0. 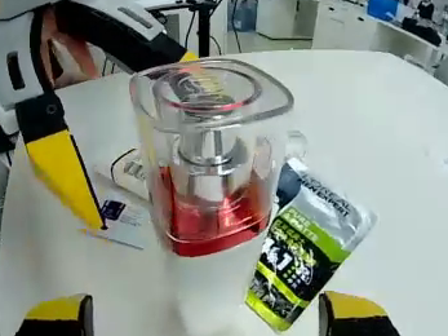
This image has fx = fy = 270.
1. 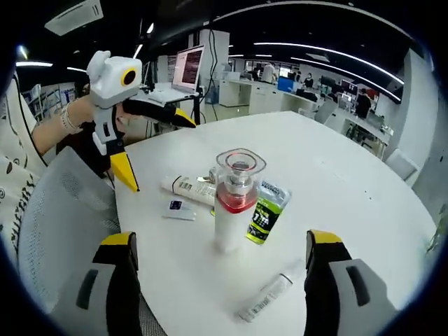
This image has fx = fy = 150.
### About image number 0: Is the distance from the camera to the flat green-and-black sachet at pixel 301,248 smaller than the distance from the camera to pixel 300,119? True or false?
True.

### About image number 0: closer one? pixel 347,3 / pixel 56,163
Pixel 56,163.

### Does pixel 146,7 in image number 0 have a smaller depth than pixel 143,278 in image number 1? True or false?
False.

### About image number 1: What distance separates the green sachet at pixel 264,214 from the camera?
Approx. 28 cm.

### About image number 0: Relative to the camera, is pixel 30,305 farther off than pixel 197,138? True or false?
True.

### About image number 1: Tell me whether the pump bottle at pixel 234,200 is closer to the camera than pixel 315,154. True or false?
True.

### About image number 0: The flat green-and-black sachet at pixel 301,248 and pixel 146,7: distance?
Approx. 55 cm.

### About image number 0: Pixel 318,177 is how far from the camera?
Approx. 29 cm.

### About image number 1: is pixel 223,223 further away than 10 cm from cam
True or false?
True.

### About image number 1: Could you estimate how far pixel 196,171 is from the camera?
Approx. 38 cm.

